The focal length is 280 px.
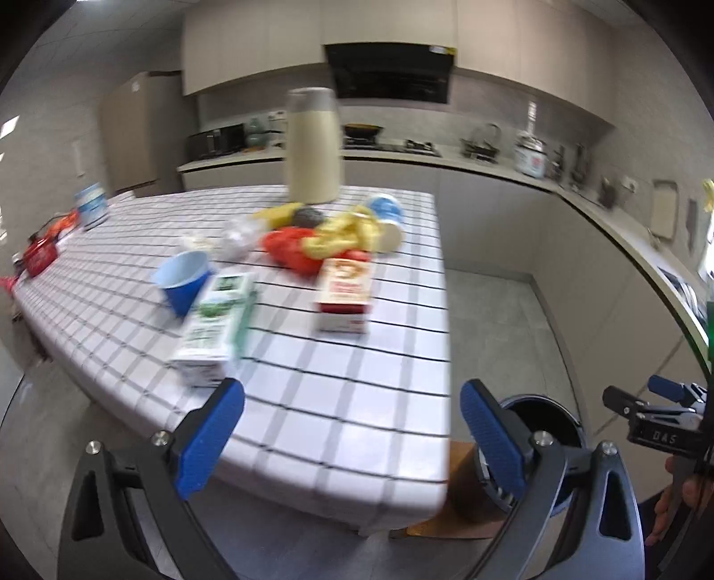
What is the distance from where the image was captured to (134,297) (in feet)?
1.022

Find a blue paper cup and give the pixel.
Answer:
(183, 278)

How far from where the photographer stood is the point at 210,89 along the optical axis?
1.618m

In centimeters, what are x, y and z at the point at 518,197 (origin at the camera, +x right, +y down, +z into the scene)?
(110.6, -69.4, 141.7)

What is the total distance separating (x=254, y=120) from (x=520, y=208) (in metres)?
2.201

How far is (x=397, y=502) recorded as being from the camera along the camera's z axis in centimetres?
14.1

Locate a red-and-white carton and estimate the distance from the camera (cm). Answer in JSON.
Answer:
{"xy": [346, 294], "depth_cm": 25.4}

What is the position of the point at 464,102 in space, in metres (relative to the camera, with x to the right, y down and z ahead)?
(0.888, -1.540, 1.511)

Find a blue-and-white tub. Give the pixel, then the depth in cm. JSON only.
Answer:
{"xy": [388, 219], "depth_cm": 35.8}

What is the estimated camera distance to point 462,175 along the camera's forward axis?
57.04 inches

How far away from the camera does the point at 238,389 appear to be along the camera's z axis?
10.2 cm

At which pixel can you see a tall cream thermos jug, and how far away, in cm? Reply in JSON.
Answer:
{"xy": [312, 147], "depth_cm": 47.7}

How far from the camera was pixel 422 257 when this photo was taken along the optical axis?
0.378 metres

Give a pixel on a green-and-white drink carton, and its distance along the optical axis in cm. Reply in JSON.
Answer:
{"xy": [214, 325], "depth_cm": 21.3}

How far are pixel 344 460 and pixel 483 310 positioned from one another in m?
1.645

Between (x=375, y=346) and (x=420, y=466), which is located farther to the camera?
(x=375, y=346)

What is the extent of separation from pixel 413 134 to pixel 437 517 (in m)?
2.292

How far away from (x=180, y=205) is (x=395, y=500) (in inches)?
32.41

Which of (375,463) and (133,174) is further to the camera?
(133,174)

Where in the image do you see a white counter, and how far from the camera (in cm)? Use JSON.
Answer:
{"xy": [338, 401], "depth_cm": 20.3}

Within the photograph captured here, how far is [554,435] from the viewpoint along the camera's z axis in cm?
37.5

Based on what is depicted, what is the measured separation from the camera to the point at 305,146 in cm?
47.4

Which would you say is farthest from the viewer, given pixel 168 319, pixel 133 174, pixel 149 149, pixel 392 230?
pixel 133 174
